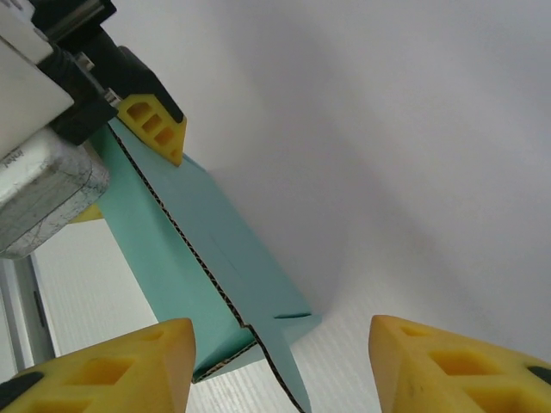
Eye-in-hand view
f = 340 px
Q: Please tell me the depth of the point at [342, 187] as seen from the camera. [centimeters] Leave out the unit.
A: 24.9
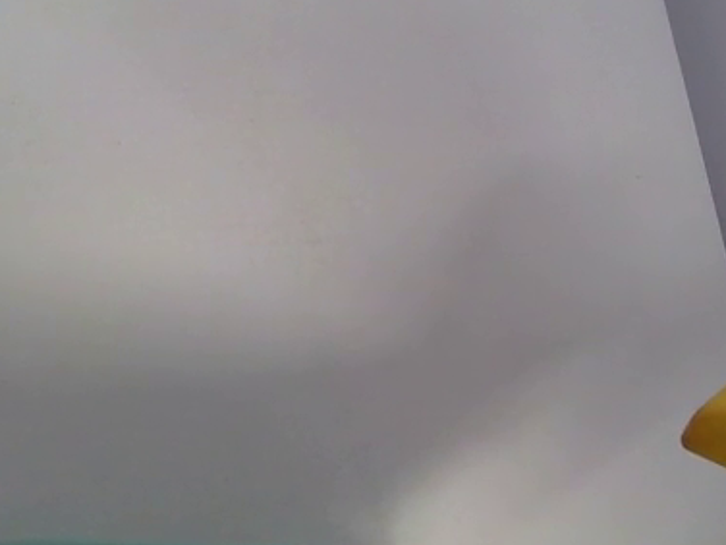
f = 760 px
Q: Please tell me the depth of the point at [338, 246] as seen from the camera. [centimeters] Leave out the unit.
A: 26.5
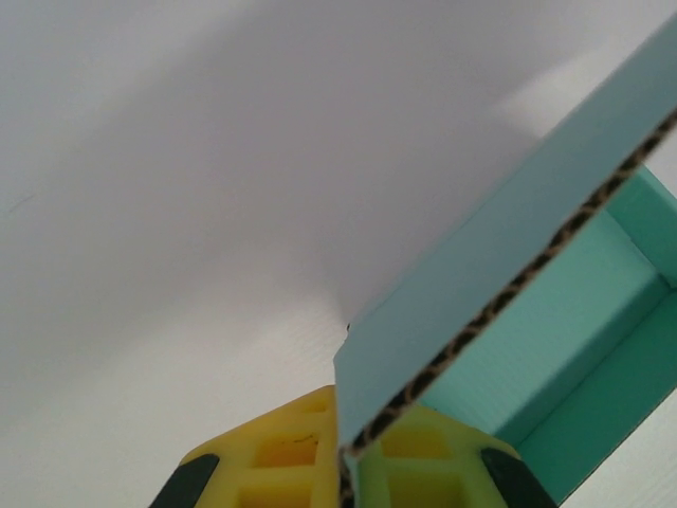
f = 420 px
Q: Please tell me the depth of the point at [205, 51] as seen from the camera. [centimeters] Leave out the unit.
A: 22.8
